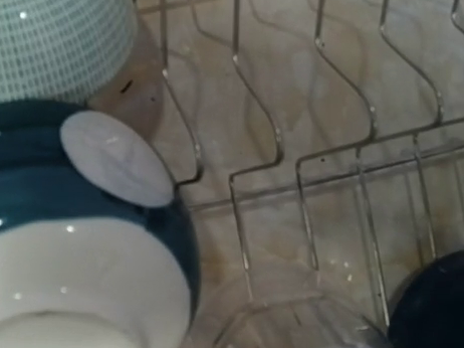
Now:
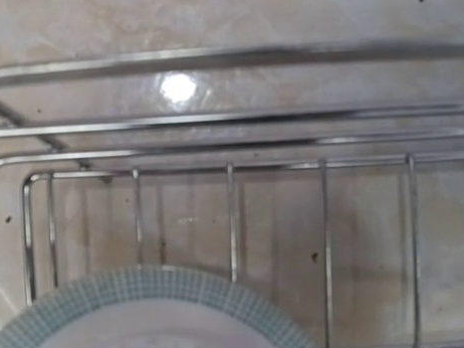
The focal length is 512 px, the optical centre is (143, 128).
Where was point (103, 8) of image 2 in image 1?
out of view
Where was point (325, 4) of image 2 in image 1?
out of view
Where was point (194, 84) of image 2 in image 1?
out of view
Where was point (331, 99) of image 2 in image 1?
out of view
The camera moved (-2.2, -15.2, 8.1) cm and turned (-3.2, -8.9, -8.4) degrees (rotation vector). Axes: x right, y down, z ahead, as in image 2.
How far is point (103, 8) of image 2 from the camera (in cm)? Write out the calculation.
Same point in image 1: out of view, so can't triangulate
Estimated depth: about 20.1 cm
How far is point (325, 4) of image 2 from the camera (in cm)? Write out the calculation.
Same point in image 1: out of view, so can't triangulate
Estimated depth: about 18.5 cm
